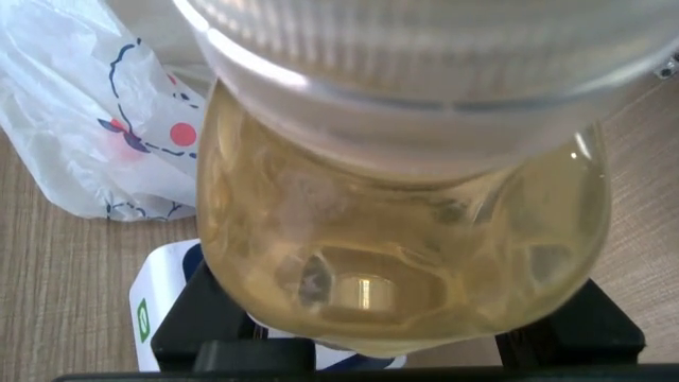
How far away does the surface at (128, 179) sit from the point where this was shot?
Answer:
186 millimetres, roughly.
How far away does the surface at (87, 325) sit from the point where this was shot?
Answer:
170 millimetres, roughly.
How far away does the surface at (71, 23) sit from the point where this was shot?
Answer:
185 millimetres, roughly.
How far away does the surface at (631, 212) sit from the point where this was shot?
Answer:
312 millimetres, roughly.
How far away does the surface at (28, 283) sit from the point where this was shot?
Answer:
169 millimetres, roughly.
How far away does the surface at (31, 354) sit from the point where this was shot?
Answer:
154 millimetres, roughly.
